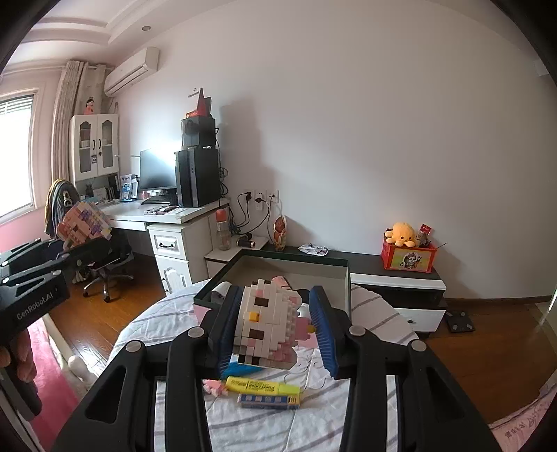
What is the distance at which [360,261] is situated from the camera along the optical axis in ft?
4.09

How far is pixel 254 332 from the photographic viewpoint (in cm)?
8.4

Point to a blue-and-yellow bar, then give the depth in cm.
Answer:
(268, 401), 21.2 cm

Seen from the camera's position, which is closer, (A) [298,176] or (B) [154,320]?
(B) [154,320]

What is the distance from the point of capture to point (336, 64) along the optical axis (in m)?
1.00

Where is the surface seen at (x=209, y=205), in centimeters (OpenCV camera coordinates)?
(-41.4, -20.9, 131.8)

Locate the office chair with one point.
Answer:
(101, 264)

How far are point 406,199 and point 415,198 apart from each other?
0.227 feet

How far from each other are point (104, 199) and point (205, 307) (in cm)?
231.5

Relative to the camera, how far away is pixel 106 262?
140.2cm

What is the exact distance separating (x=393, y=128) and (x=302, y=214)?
828 mm

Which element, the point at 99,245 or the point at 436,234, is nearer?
the point at 99,245

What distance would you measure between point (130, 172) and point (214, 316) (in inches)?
92.87

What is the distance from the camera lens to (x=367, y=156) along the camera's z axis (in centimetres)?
115.8

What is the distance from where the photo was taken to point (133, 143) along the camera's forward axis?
1665 mm

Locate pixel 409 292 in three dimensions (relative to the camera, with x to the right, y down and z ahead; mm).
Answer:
(764, 308, 1012)

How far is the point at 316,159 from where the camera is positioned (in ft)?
4.13

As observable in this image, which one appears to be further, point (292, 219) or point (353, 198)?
point (292, 219)

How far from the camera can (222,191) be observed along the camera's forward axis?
1.52m
